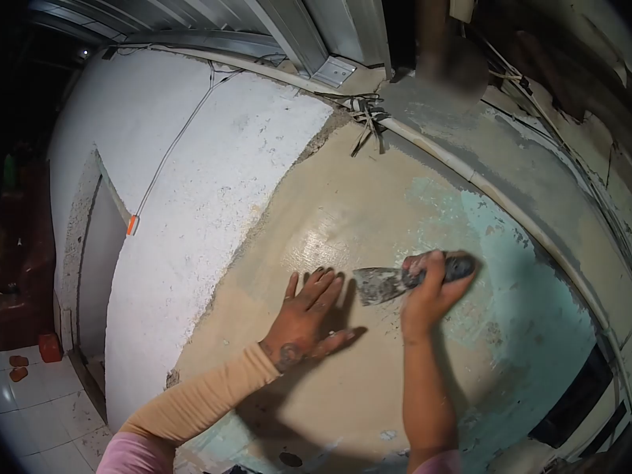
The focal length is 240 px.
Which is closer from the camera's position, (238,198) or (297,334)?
(297,334)

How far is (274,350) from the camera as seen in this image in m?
0.301

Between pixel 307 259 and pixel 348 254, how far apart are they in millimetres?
73

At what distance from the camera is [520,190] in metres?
0.338

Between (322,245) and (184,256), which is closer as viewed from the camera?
(322,245)

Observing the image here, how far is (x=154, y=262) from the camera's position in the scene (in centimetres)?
55.3

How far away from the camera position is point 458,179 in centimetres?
36.9

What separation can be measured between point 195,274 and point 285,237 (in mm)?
241

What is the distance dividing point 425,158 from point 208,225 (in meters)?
0.458

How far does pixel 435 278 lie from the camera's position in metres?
0.272

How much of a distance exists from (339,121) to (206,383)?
0.492 meters

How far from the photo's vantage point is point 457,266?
10.61 inches

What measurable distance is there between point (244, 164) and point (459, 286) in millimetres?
451

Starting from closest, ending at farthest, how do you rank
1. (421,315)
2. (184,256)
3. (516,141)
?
1. (421,315)
2. (516,141)
3. (184,256)

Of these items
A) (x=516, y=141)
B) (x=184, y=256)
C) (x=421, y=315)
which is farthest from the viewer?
(x=184, y=256)

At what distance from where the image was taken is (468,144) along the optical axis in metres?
0.368

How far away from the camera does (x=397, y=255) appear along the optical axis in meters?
0.393

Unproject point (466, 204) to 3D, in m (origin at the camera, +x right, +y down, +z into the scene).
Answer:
(0.263, -0.057, 0.365)

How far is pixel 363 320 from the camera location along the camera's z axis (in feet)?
1.311

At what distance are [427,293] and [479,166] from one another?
10.69 inches

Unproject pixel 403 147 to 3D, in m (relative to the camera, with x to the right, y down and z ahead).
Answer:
(0.157, -0.161, 0.397)

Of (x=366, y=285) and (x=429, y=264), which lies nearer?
(x=429, y=264)

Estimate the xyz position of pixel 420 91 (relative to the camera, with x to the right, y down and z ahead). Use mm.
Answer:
(207, -291, 390)
